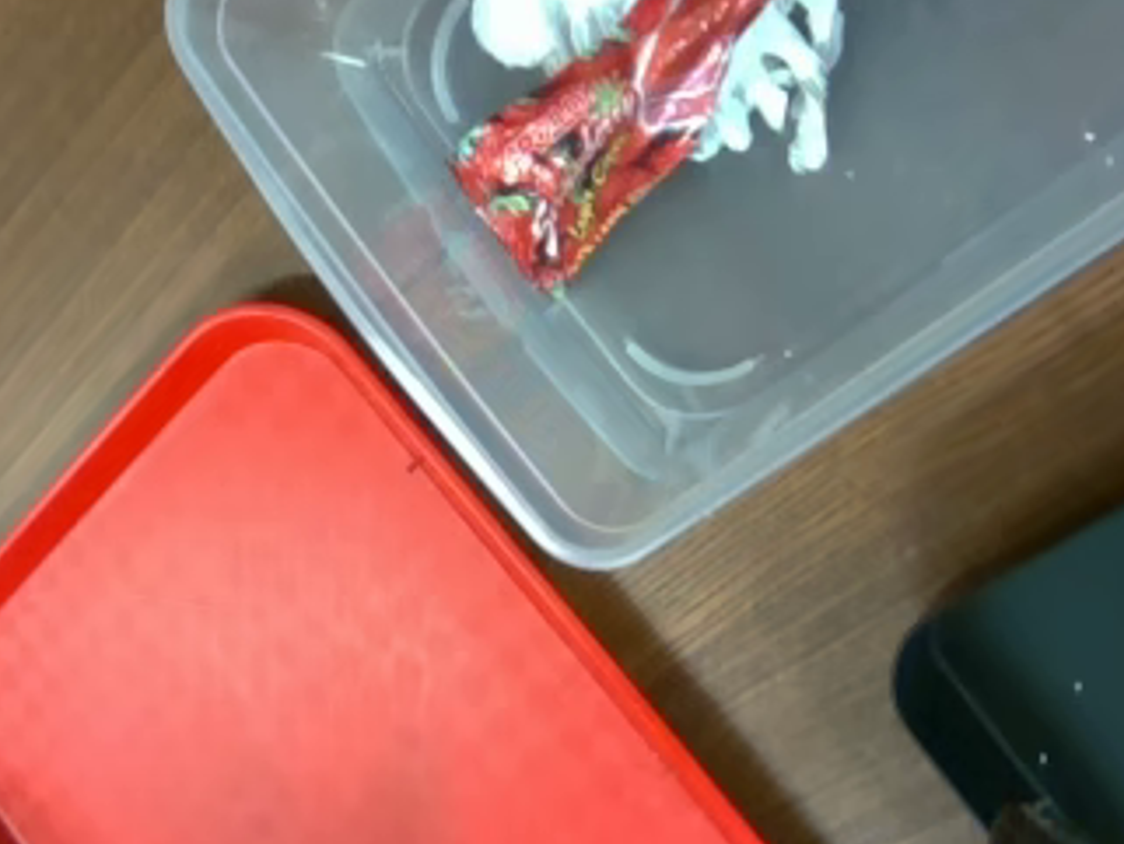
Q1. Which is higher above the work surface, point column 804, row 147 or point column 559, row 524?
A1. Point column 559, row 524

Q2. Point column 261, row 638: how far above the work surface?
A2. 0.0 inches

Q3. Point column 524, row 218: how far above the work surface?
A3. 0.7 inches

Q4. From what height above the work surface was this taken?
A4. 13.9 inches

